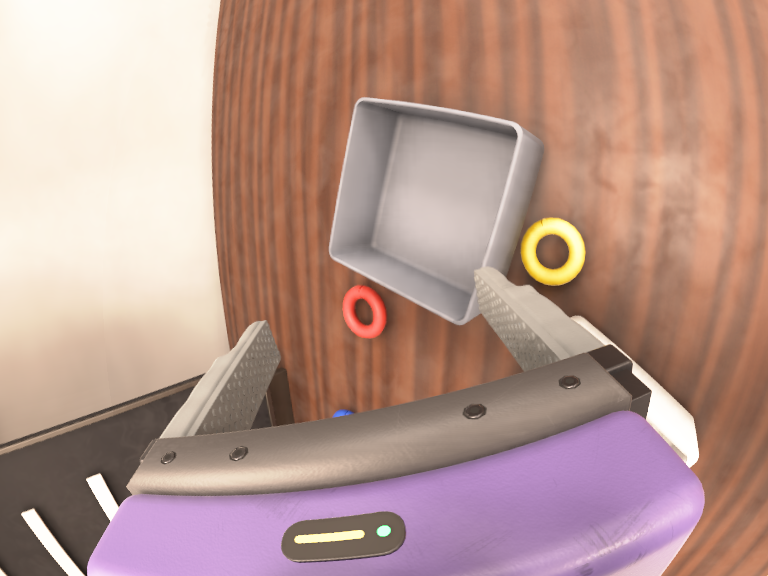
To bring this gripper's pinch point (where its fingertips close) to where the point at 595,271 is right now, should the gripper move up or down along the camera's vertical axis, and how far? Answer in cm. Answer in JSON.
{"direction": "up", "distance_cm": 2.8}

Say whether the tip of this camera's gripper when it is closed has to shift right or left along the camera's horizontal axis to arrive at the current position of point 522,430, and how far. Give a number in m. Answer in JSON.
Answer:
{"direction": "right", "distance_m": 0.030}

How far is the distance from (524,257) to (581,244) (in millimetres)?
51

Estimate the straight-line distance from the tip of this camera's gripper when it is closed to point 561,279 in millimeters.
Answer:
176

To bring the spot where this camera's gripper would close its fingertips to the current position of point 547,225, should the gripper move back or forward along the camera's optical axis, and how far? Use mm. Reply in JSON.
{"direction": "forward", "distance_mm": 84}

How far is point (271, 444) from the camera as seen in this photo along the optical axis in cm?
6.9

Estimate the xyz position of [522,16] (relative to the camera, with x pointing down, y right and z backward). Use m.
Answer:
(-0.246, 0.126, -0.242)

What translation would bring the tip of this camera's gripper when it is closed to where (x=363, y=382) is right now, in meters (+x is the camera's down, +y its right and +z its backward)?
(0.111, -0.022, -0.281)

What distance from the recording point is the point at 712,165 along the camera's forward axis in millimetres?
180

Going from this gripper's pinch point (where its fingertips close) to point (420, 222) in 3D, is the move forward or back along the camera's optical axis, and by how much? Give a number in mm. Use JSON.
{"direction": "forward", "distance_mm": 171}

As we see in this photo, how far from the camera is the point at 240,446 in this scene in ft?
0.23

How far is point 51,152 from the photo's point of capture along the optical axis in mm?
430

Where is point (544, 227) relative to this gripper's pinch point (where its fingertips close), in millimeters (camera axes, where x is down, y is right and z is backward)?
(-64, 137, -86)

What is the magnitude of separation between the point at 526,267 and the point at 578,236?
53 millimetres

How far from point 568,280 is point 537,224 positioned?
0.175ft

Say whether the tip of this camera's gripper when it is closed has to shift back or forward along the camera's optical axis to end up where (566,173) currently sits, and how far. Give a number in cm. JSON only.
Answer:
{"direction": "forward", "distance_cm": 7.6}

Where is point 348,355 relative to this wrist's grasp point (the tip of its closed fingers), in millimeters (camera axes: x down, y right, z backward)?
(76, -42, -289)

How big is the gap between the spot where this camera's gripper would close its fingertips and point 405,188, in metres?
0.21

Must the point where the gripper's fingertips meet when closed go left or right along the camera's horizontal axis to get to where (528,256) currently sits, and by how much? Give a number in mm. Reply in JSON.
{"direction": "right", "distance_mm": 128}

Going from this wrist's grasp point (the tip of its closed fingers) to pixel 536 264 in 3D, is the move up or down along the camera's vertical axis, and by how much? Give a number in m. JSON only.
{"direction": "up", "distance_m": 0.035}
